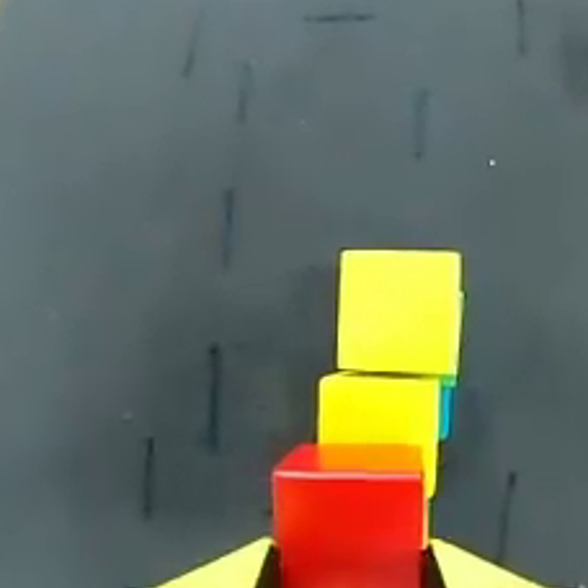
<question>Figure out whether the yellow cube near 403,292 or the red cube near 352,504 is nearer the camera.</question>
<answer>the red cube</answer>
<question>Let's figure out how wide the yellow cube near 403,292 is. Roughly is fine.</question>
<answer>~30mm</answer>
